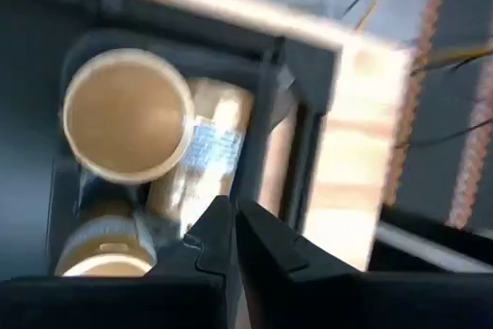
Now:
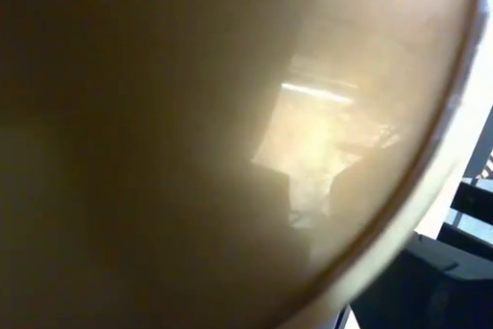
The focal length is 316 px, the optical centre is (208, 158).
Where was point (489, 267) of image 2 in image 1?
on the gripper
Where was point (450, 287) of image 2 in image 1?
on the gripper
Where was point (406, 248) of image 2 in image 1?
on the gripper
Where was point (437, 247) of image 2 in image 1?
on the gripper
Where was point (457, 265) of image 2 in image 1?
on the gripper
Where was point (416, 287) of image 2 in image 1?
on the gripper
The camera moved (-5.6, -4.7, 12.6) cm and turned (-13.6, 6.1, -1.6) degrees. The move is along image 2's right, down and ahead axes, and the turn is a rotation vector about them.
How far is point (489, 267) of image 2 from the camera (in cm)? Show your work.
In image 1: it moves with the camera, so can't triangulate
Depth ≈ 6.2 cm
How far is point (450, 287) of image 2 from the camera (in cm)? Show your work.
In image 1: it moves with the camera, so can't triangulate
Depth ≈ 5.7 cm
